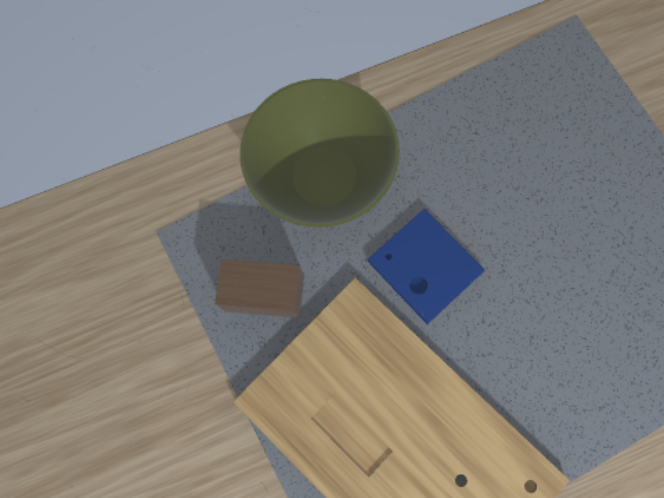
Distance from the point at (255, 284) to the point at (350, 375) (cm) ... 9.8
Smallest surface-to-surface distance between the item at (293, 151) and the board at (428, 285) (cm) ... 3.6
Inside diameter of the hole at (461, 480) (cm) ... 0.9
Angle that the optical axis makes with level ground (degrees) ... 76
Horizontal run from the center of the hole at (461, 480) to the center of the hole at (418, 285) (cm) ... 14.6
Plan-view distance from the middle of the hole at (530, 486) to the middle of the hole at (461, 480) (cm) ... 5.0
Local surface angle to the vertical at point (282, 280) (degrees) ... 90
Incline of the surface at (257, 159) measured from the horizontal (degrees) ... 62
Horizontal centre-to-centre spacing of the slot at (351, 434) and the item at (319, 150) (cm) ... 20.5
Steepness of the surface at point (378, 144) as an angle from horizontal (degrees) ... 60
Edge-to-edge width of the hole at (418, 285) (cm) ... 1.4
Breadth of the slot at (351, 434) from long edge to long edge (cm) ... 2.5
